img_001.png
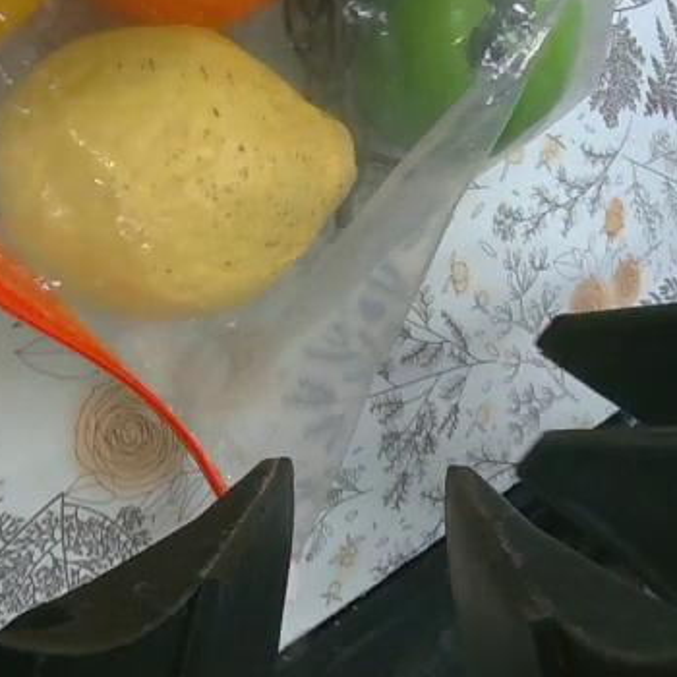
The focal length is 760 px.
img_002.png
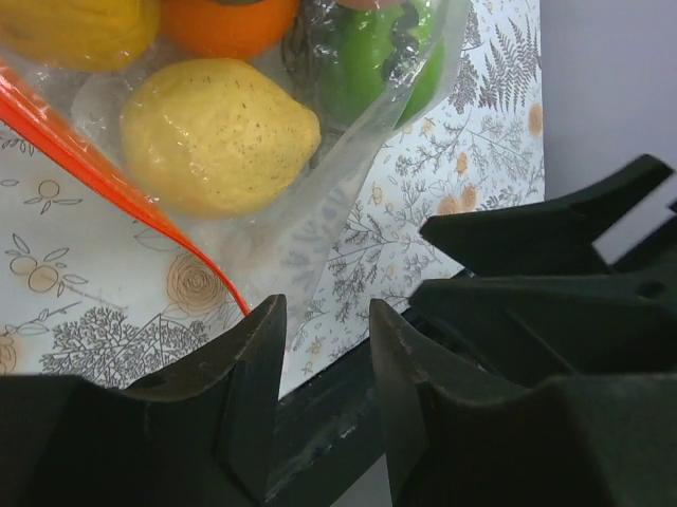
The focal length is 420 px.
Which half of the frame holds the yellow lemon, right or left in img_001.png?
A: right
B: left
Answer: B
